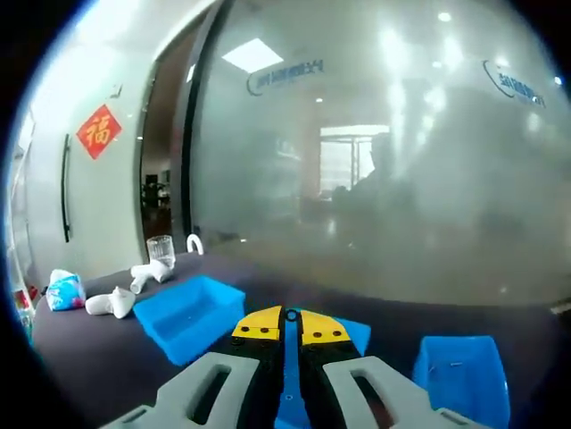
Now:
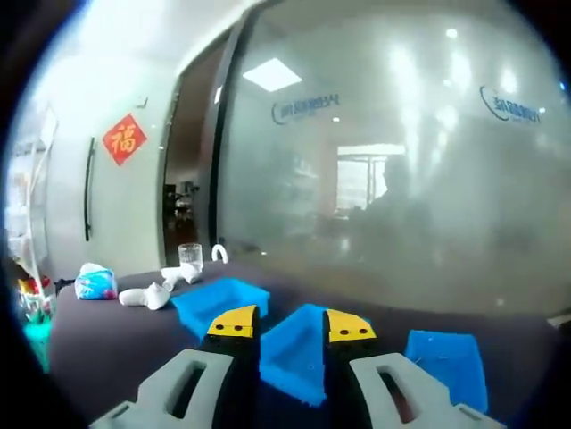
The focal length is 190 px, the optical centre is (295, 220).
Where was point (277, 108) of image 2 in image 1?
[252, 79]
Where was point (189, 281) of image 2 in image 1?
[159, 279]
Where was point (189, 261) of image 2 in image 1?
[160, 256]
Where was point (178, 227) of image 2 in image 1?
[160, 217]
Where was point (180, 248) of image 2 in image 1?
[149, 242]
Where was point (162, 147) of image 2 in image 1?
[138, 136]
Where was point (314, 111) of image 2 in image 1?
[294, 77]
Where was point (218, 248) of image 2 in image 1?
[192, 239]
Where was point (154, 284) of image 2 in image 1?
[117, 289]
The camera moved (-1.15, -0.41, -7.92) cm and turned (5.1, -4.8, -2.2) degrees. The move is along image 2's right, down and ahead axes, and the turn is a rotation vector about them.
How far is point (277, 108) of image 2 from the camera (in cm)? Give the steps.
In image 1: (252, 79)
Lens distortion: too large to triangulate
Depth ~ 55.7 cm
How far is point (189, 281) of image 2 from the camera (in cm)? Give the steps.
In image 1: (159, 279)
Lens distortion: too large to triangulate
Depth ~ 44.8 cm
